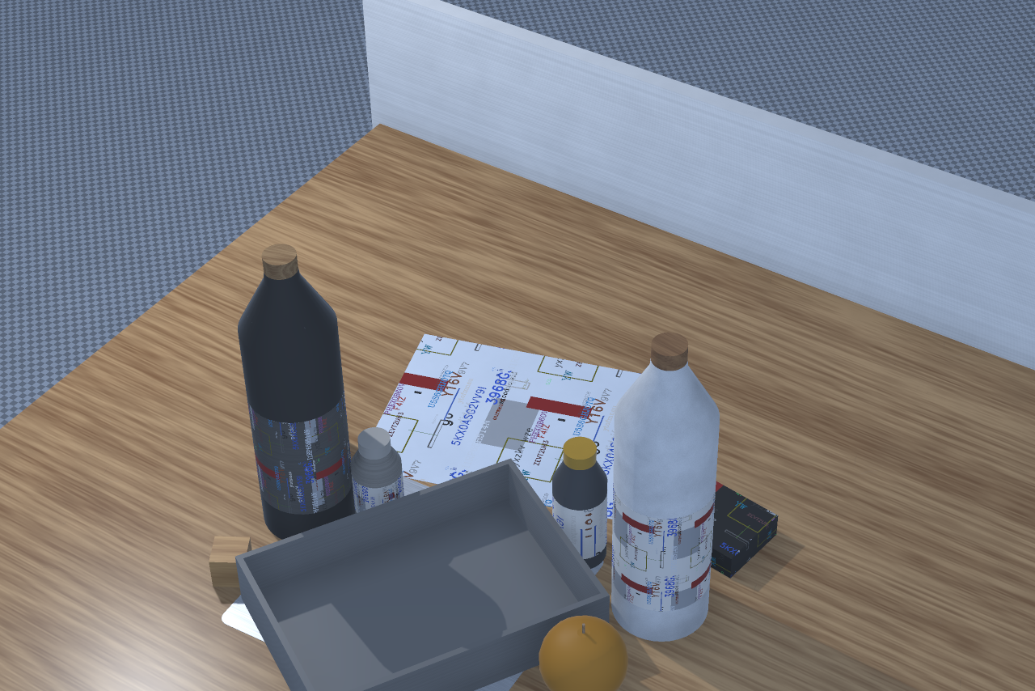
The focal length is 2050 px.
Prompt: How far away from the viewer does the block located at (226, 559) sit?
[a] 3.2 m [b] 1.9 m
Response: b

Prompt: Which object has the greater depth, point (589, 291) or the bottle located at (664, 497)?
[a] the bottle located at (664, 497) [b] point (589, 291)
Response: b

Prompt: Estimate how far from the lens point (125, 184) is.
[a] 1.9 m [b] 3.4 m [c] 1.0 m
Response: b

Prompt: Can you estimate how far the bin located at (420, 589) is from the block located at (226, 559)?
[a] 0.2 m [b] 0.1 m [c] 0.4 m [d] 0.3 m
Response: a

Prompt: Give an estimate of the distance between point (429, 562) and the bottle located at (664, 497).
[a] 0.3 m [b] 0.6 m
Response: a

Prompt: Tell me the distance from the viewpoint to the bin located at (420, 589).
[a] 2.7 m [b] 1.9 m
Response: b

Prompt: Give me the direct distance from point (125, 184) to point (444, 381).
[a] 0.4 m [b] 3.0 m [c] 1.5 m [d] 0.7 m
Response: c

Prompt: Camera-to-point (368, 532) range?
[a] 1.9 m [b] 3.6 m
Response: a

